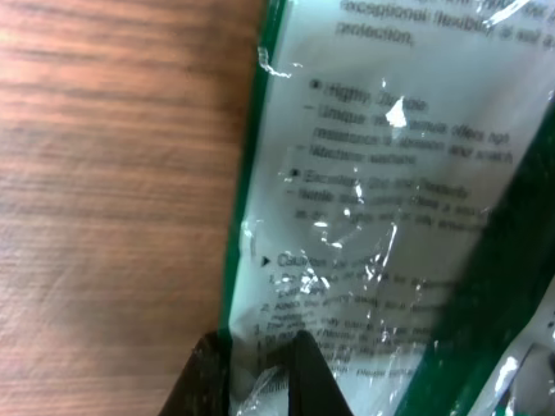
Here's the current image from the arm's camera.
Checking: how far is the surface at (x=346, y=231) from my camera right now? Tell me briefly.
Approximately 90mm.
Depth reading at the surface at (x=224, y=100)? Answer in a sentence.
I'd say 77mm.
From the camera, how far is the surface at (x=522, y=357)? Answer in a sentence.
I'd say 103mm.
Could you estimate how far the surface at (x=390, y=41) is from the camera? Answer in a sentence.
The surface at (x=390, y=41) sits about 76mm away.
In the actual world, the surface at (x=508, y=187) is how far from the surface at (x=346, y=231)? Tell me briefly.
About 36mm apart.
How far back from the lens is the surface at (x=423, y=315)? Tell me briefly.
Estimated at 100mm.
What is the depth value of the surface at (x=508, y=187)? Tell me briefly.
About 91mm from the camera.
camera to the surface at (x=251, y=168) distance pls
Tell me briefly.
Roughly 83mm from the viewpoint.
